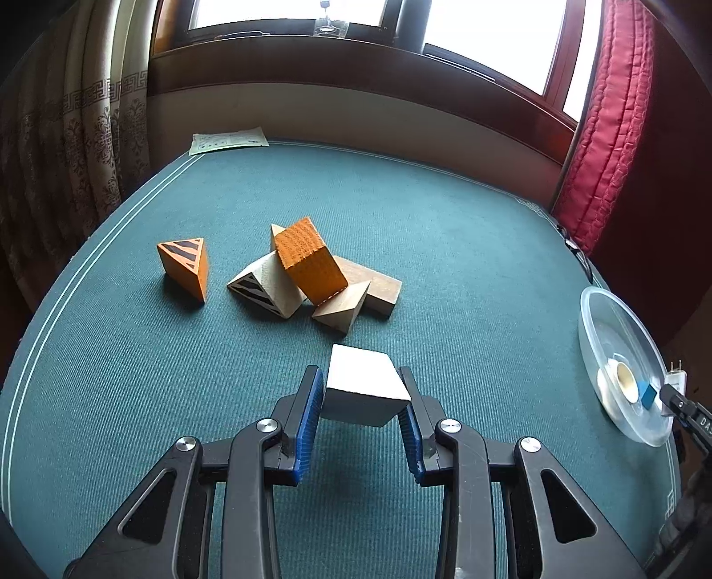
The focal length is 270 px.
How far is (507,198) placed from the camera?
48.9 cm

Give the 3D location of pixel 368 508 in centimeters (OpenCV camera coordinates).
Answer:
(0.6, 10.7, 11.3)

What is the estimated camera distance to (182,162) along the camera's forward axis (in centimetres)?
33.8

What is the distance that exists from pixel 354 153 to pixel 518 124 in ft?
1.345

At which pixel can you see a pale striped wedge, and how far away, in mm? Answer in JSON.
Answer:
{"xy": [263, 287], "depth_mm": 174}

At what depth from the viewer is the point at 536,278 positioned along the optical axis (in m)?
0.297

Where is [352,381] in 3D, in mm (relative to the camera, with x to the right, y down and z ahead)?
(-1, 30, 101)

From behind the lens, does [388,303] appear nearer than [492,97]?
Yes

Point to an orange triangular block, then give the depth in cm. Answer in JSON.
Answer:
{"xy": [187, 266], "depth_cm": 15.9}

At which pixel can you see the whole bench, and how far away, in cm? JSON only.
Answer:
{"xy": [445, 232], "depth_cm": 31.5}

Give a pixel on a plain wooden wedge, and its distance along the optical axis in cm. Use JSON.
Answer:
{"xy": [341, 312], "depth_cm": 17.4}

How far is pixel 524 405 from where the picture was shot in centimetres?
17.0

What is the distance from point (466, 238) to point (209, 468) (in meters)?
0.340

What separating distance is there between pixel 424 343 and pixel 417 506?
115 mm

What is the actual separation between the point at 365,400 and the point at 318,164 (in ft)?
1.278

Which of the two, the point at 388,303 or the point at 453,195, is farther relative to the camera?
the point at 453,195

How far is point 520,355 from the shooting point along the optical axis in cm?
20.4

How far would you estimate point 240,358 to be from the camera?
158 mm

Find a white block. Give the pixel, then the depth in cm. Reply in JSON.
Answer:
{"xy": [363, 379], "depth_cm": 10.5}

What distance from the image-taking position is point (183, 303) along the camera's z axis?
17.5cm

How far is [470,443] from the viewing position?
0.229 ft

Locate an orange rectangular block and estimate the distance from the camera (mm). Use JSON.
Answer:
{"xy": [309, 261], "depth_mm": 170}

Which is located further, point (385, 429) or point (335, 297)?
point (335, 297)
